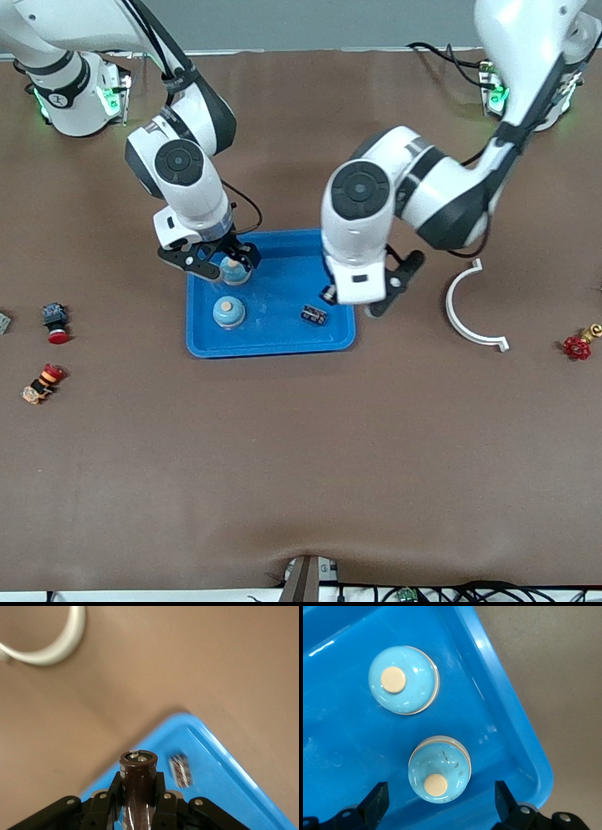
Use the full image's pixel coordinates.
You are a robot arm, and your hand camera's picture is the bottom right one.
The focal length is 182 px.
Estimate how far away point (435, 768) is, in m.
0.16
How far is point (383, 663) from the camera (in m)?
0.15
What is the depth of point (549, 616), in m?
0.17
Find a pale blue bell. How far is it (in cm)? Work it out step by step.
Location: (439, 768)
Endpoints: (439, 735), (439, 803)
Size in the image = 803 - 735 = 68 px
Physical size: about 6.2 cm
Distance = focal length * physical size / size in the image = 182 * 6.2 / 68 = 16.6 cm
